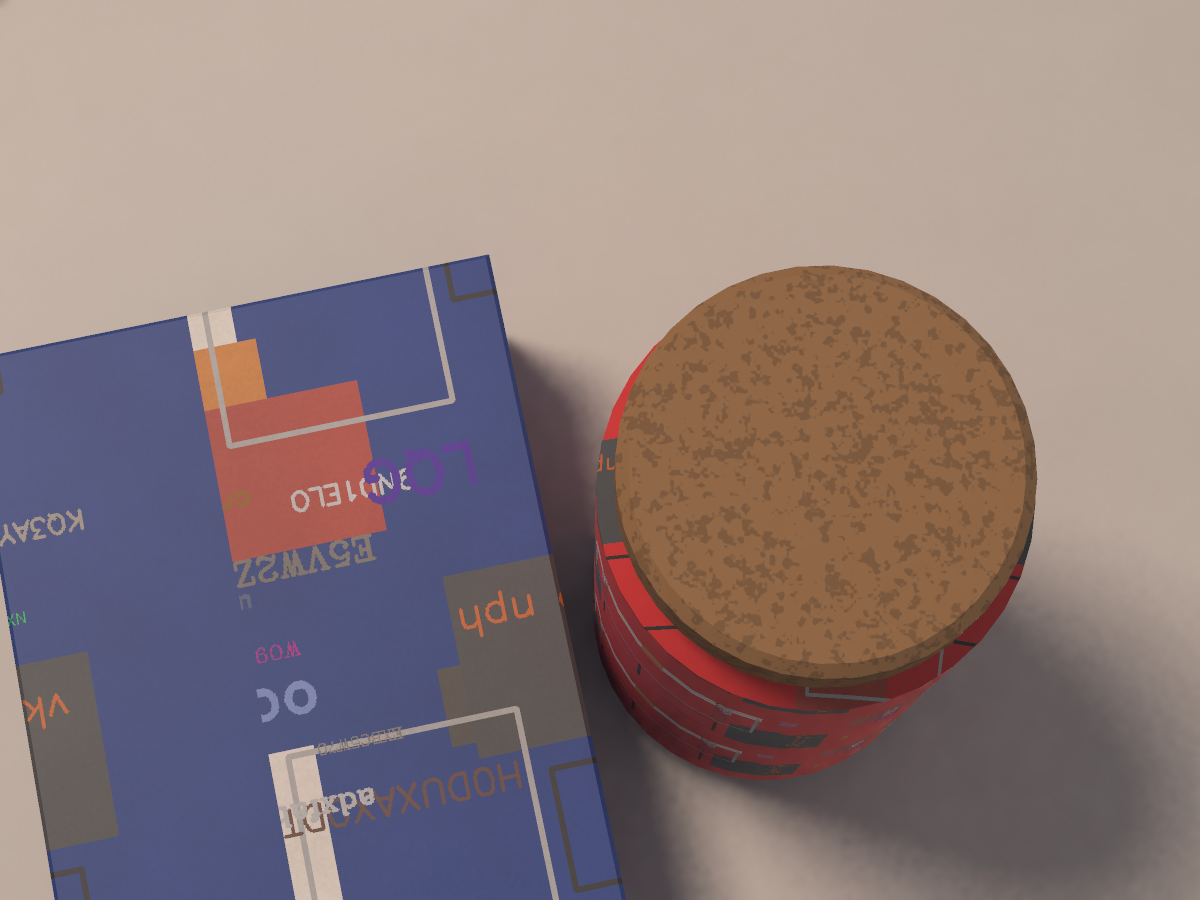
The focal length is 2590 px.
more remote of point column 457, row 748 and point column 776, row 255: point column 776, row 255
measured depth of the jar near column 805, row 517: 39.0cm
dist point column 417, row 687 to point column 668, row 573: 10.1cm
point column 417, row 687 distance from lens: 47.6cm
line length the jar near column 805, row 517 to point column 776, row 255: 17.4cm
line length point column 100, row 387 to point column 950, row 344: 17.4cm
